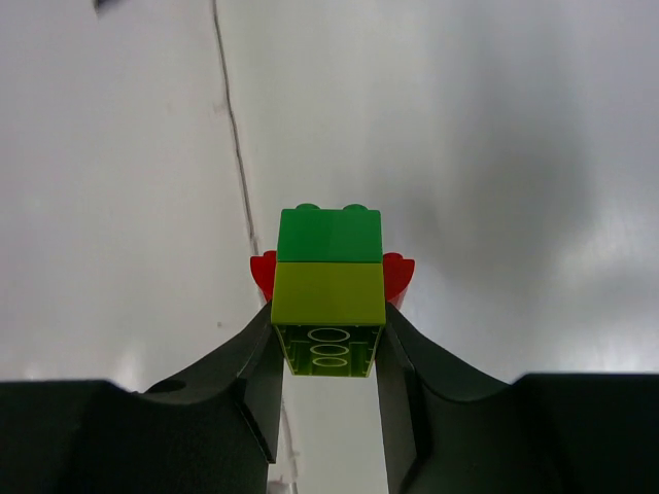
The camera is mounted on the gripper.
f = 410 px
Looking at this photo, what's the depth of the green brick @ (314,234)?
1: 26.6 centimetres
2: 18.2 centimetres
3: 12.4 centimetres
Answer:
3
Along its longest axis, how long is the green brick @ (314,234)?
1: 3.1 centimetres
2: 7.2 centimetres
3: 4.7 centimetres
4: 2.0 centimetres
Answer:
1
